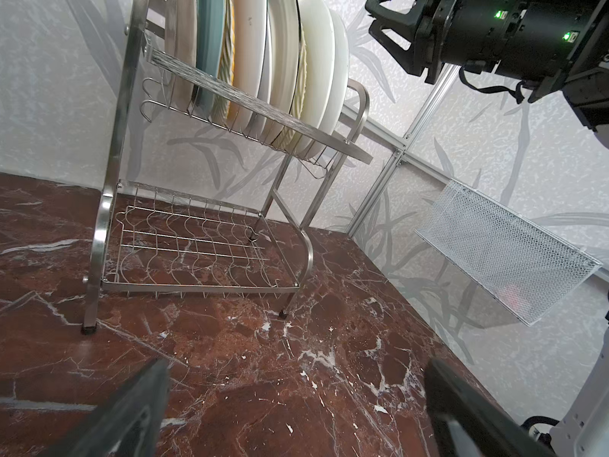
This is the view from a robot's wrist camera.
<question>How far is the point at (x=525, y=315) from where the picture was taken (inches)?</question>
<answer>24.3 inches</answer>
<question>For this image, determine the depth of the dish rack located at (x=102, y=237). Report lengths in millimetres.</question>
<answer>279 millimetres</answer>
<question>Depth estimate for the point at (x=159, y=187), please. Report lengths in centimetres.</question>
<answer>58.2 centimetres</answer>
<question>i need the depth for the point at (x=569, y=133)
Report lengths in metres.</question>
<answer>0.660 metres</answer>
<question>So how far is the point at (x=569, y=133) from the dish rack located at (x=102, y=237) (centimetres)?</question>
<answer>99.4 centimetres</answer>
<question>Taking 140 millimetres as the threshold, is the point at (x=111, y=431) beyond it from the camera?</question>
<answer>No</answer>
